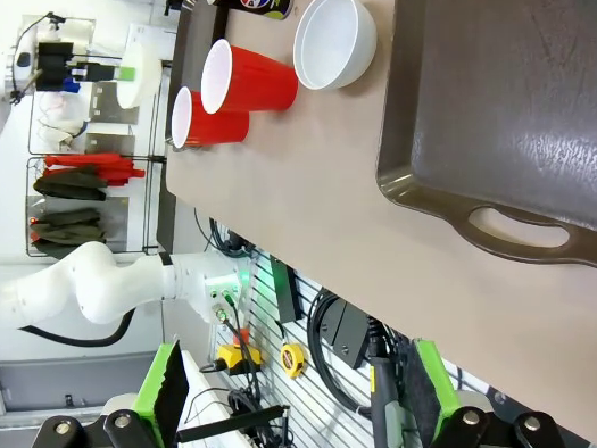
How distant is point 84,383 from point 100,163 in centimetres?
275.4

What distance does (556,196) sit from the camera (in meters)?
0.250

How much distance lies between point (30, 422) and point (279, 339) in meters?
4.245

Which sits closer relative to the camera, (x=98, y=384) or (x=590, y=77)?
(x=590, y=77)

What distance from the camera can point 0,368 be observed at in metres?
3.776

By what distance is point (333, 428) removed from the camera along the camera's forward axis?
691mm

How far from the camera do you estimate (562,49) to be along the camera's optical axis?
235 mm

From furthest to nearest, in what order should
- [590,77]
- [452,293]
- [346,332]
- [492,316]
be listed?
[346,332], [452,293], [492,316], [590,77]

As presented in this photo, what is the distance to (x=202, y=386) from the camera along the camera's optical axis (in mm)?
1097

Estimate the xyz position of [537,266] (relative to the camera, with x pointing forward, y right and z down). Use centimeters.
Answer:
(26.6, 17.5, 3.0)

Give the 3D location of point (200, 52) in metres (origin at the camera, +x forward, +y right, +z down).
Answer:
(0.890, -0.227, -0.402)

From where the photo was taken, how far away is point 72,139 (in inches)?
142.42

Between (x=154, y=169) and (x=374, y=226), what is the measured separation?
4.094 m

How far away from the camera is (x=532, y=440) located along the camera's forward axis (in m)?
0.076

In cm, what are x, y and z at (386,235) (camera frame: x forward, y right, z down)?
(40.1, 8.7, 1.2)

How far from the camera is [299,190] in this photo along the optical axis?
1.757ft

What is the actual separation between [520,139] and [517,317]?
13.4 cm

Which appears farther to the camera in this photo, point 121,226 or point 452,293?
point 121,226

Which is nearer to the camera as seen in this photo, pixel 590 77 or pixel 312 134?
pixel 590 77

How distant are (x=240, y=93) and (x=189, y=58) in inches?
22.76

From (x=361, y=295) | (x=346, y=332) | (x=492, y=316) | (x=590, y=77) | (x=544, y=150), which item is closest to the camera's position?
(x=590, y=77)

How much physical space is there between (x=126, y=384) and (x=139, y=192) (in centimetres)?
248.6

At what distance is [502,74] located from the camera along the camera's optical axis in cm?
28.2
